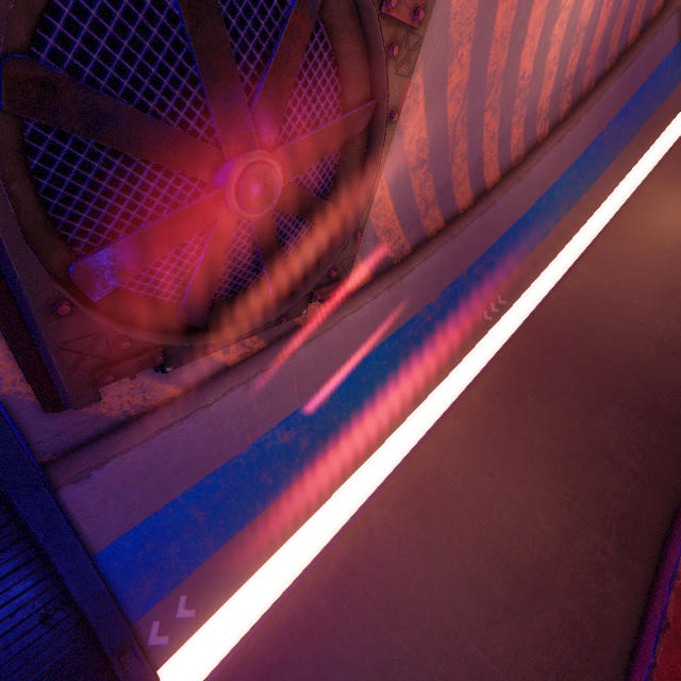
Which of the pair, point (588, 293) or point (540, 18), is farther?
point (588, 293)

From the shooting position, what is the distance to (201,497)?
23.6 feet

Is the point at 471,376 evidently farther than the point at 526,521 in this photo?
Yes

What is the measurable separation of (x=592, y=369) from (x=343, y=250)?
10870 mm

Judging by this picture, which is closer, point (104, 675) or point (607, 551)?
point (104, 675)

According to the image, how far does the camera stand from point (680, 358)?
12.2 m

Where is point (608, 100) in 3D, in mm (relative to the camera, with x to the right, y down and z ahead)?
(11464, -10279, 14586)

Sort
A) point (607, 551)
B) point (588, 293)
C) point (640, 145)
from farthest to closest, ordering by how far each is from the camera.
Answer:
1. point (640, 145)
2. point (588, 293)
3. point (607, 551)

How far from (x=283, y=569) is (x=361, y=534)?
6.57ft

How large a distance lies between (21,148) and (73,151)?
0.40 m

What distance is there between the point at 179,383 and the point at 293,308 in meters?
2.70

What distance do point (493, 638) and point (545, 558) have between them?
8.03ft

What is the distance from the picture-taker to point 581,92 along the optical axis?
45.9 ft

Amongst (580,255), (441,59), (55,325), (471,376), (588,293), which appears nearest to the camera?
(55,325)

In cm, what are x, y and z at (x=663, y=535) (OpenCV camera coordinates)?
(882, 533, 930)

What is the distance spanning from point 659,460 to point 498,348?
5.67m

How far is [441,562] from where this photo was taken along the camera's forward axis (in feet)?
27.5

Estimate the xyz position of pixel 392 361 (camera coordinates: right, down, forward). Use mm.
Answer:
(1648, 663, 10875)

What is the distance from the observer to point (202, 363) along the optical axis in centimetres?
697

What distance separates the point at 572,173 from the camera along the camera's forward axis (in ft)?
49.5

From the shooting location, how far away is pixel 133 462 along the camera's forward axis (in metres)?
6.01

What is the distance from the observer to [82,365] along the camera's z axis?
413cm

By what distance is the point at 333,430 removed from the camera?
941 cm
